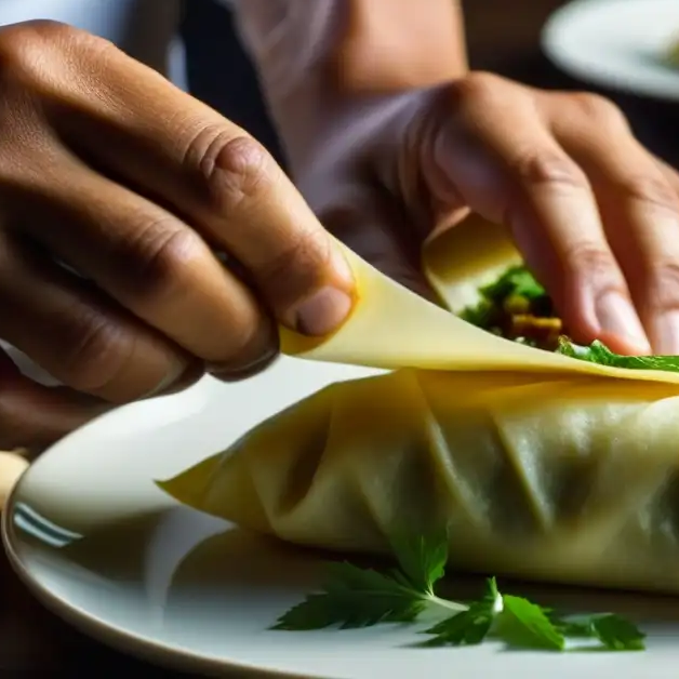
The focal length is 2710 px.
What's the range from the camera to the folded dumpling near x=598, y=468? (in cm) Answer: ~63.5 cm
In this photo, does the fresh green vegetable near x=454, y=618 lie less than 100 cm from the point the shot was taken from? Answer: Yes
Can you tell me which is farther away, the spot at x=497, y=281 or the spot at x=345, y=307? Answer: The spot at x=497, y=281
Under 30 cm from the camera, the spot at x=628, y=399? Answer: No
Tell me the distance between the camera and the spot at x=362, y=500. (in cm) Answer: ~64.2 cm
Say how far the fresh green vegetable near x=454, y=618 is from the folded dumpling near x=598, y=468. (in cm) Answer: ~6.4 cm
